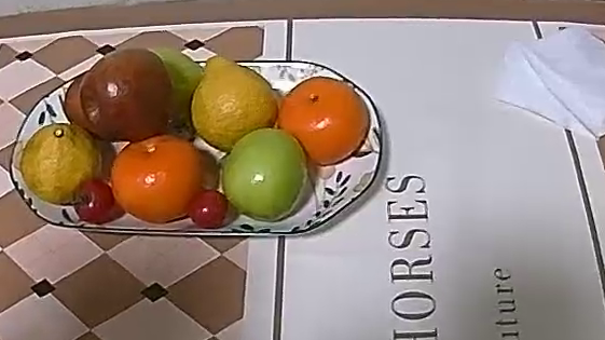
Query: Where is the lemon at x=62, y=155 relative to the white tissue in the image, left or right?
Result: left
Query: Horizontal direction for moving the white tissue to the plate at x=337, y=185? (left/right)
Result: left
Query: Fingers open to 10 centimeters. Is the lemon too wide for them? (yes/no)
Result: No
